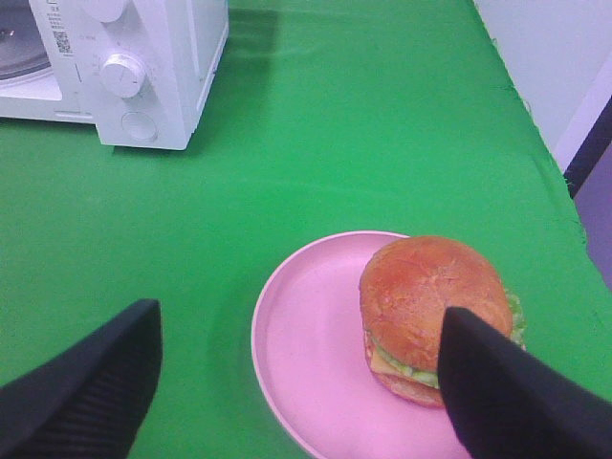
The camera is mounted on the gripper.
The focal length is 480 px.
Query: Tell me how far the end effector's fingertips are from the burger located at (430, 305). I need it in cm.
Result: Approx. 20.6 cm.
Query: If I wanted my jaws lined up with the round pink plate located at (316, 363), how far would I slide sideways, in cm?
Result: 1.2 cm right.
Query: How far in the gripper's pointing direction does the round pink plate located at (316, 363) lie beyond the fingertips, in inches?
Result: Approx. 7.9 in.
